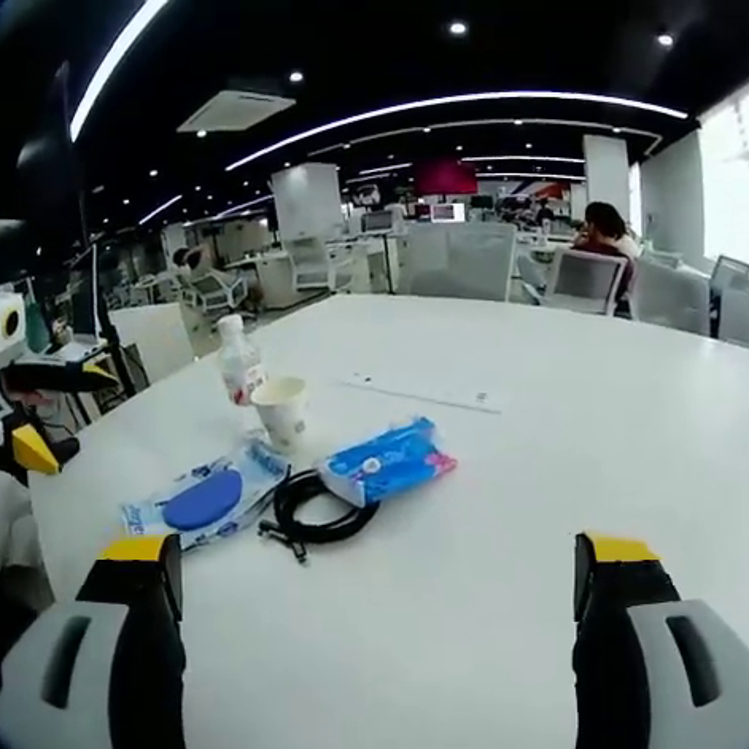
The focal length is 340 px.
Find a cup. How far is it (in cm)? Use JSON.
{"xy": [280, 398], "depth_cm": 43.2}
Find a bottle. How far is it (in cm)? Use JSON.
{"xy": [240, 366], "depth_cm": 41.5}
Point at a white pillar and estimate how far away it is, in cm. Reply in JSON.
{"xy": [605, 155], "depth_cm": 345.1}
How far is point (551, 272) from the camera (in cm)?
177.4
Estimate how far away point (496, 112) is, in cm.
356.3
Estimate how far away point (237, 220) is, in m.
5.41
